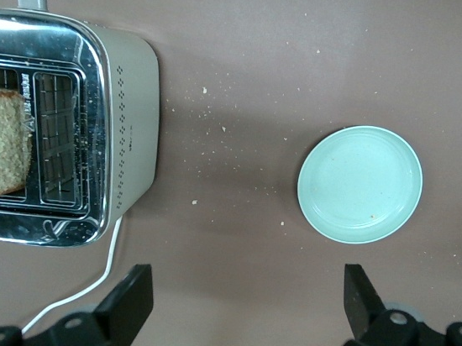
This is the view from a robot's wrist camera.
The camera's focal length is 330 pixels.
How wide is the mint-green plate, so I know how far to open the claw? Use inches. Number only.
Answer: 7.8
